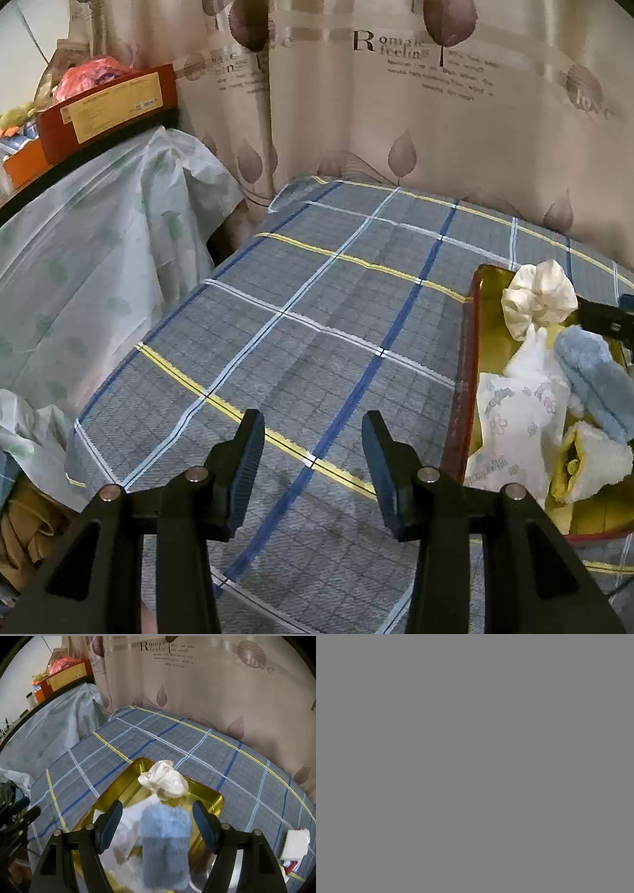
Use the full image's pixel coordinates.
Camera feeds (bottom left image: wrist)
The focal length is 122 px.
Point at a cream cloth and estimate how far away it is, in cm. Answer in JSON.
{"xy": [163, 782], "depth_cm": 16.9}
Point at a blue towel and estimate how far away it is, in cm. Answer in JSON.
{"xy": [165, 843], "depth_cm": 12.1}
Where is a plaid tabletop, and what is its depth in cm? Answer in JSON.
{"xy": [217, 758], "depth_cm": 28.1}
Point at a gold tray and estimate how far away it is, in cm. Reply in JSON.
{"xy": [128, 786], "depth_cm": 24.1}
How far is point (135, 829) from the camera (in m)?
0.157
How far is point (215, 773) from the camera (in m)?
0.256
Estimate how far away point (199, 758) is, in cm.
28.5
